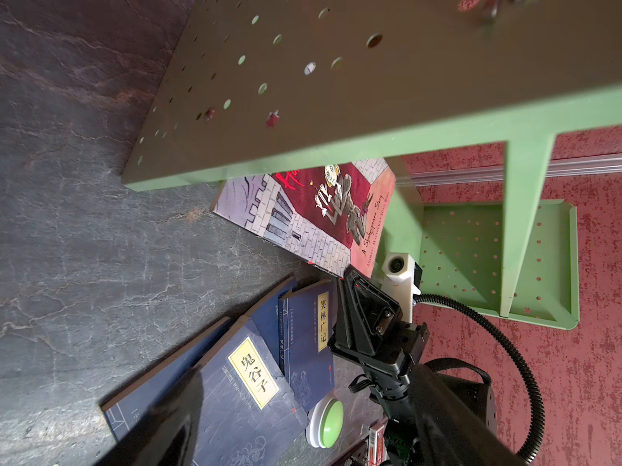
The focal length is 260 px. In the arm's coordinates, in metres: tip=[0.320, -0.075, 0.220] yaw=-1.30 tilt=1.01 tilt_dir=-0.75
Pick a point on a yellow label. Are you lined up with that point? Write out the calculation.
Yellow label: at (246, 361)
Where the gripper would land, going straight down: (105, 294)
Error right in the picture ≈ 0.127 m
Error up in the picture ≈ -0.093 m
Picture right, in the arm's axes = (cos(yaw), sin(yaw)) = (cos(-1.30), sin(-1.30)) = (0.267, -0.964)
Picture up, in the arm's axes = (-sin(yaw), cos(yaw)) = (0.964, 0.267)
Move = error right * picture right + error up * picture up = 0.127 * (0.267, -0.964) + (-0.093) * (0.964, 0.267) = (-0.056, -0.147) m
Target = tip + move = (0.320, -0.075) + (-0.056, -0.147) = (0.264, -0.222) m
Length of the move = sqrt((-0.056)^2 + (-0.147)^2) = 0.157 m
Lined up (within 0.02 m)? 0.157 >= 0.02, so no
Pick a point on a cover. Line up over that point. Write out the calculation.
Cover: at (254, 418)
Where the gripper would land, going straight down: (105, 294)
Error right in the picture ≈ 0.140 m
Error up in the picture ≈ -0.164 m
Picture right, in the arm's axes = (cos(yaw), sin(yaw)) = (cos(-1.30), sin(-1.30)) = (0.267, -0.964)
Picture up, in the arm's axes = (-sin(yaw), cos(yaw)) = (0.964, 0.267)
Move = error right * picture right + error up * picture up = 0.140 * (0.267, -0.964) + (-0.164) * (0.964, 0.267) = (-0.121, -0.179) m
Target = tip + move = (0.320, -0.075) + (-0.121, -0.179) = (0.199, -0.254) m
Length of the move = sqrt((-0.121)^2 + (-0.179)^2) = 0.216 m
Lined up already (within 0.02 m)? 0.216 >= 0.02, so no
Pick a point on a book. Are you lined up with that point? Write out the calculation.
Book: at (318, 209)
Where the gripper would land, going straight down: (105, 294)
Error right in the picture ≈ 0.118 m
Error up in the picture ≈ 0.068 m
Picture right, in the arm's axes = (cos(yaw), sin(yaw)) = (cos(-1.30), sin(-1.30)) = (0.267, -0.964)
Picture up, in the arm's axes = (-sin(yaw), cos(yaw)) = (0.964, 0.267)
Move = error right * picture right + error up * picture up = 0.118 * (0.267, -0.964) + 0.068 * (0.964, 0.267) = (0.097, -0.096) m
Target = tip + move = (0.320, -0.075) + (0.097, -0.096) = (0.417, -0.171) m
Length of the move = sqrt(0.097^2 + (-0.096)^2) = 0.136 m
Lined up (within 0.02 m)? 0.136 >= 0.02, so no
